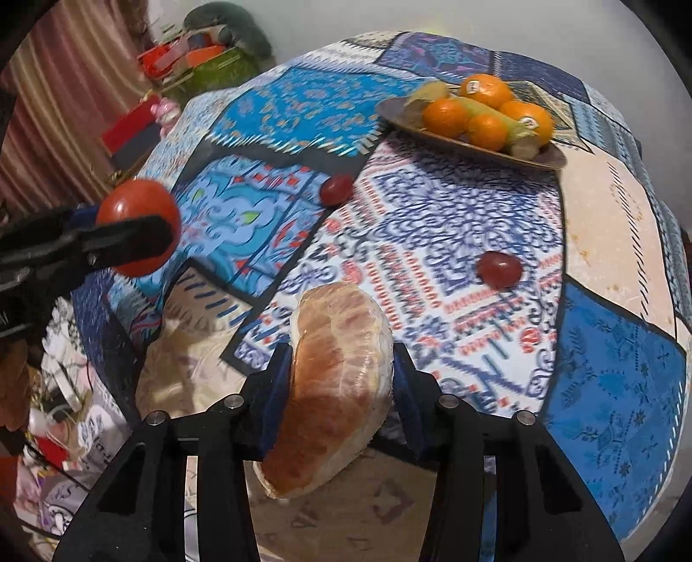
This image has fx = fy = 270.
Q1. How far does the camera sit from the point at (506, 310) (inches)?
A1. 4.9

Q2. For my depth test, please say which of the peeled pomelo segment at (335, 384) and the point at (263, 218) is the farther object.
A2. point at (263, 218)

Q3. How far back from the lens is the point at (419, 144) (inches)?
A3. 8.2

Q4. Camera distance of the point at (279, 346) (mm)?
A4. 107

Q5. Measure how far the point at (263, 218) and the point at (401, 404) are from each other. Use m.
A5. 0.159

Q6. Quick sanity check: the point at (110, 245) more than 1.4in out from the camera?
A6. yep

